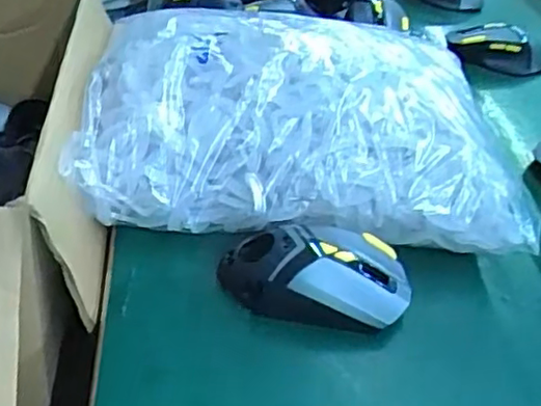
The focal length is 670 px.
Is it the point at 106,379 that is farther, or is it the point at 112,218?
the point at 112,218

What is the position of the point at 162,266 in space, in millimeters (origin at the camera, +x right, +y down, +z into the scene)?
(-73, 43, 449)

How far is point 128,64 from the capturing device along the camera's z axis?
490mm

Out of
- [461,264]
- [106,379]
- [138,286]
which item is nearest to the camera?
[106,379]

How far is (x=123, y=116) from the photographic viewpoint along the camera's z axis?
1.512ft

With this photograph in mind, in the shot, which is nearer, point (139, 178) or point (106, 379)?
point (106, 379)

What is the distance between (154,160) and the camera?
0.453 metres

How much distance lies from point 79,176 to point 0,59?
29.8 cm

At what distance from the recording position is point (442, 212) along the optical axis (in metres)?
0.451

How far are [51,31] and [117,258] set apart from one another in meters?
0.286

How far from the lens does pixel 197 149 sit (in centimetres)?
45.8

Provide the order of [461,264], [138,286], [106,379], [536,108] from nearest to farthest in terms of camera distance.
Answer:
[106,379], [138,286], [461,264], [536,108]

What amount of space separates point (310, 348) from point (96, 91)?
0.239 meters

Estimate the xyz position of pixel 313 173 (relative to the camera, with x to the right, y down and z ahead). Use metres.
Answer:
(0.029, -0.020, 0.450)

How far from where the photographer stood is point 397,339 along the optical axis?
0.422 metres

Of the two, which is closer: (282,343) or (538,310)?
(282,343)

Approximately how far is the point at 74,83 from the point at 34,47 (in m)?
0.187

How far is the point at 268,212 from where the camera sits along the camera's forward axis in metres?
0.457

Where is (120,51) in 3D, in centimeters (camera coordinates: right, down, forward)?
(-11.6, -11.7, 51.6)

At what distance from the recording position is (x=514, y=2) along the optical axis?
0.987m

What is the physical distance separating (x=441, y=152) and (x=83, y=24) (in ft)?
1.019

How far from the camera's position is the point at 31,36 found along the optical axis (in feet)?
2.086

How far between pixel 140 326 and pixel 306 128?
0.175 m
